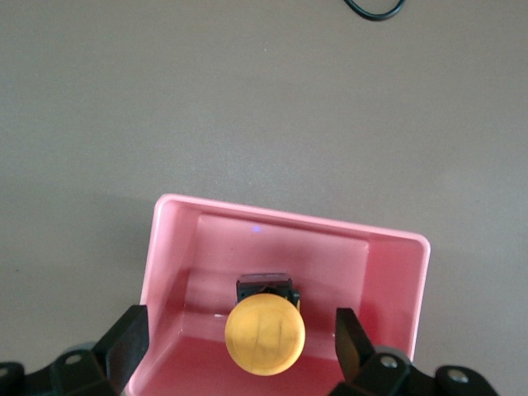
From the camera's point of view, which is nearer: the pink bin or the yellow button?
yellow button

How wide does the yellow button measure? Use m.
0.038

